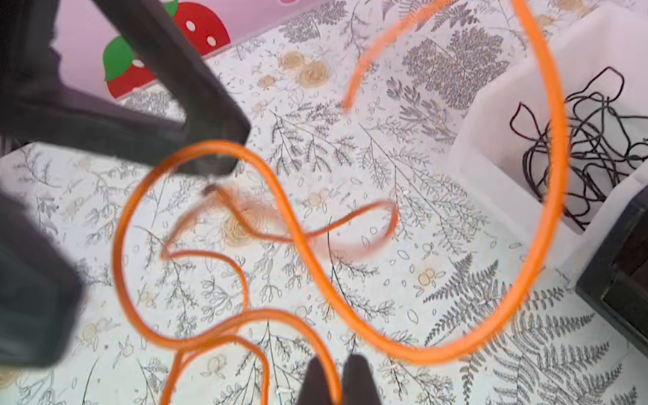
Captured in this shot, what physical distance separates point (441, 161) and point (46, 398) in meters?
0.347

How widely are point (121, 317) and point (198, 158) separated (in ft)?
1.145

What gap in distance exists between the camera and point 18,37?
0.121m

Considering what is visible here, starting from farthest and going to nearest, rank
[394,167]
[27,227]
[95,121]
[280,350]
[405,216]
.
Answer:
[394,167] > [405,216] > [280,350] > [95,121] > [27,227]

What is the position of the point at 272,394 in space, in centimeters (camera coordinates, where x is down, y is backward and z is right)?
(11.5, -36.7, -3.3)

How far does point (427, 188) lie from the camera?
0.423 meters

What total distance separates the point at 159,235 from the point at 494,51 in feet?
1.195

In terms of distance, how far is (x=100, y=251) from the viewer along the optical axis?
47.1 centimetres

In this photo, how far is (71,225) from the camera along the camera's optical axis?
0.498 meters

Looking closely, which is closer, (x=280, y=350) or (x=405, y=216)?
(x=280, y=350)

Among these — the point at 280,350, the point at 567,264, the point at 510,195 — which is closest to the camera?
the point at 567,264

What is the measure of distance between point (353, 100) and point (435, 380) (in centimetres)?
25.9

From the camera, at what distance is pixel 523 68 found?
364mm

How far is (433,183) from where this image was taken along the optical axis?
42.4 centimetres

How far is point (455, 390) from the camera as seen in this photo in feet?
1.114

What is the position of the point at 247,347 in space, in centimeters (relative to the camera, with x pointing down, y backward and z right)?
(9.1, -38.3, -5.3)

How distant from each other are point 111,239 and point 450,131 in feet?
1.057

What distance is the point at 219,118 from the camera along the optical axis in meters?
0.114

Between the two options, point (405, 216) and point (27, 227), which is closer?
point (27, 227)

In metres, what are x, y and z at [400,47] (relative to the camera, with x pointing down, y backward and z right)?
(-0.162, -0.529, 0.084)

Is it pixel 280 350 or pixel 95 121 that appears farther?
pixel 280 350

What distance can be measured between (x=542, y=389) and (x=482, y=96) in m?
0.182

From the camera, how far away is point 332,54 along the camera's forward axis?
54.9 centimetres
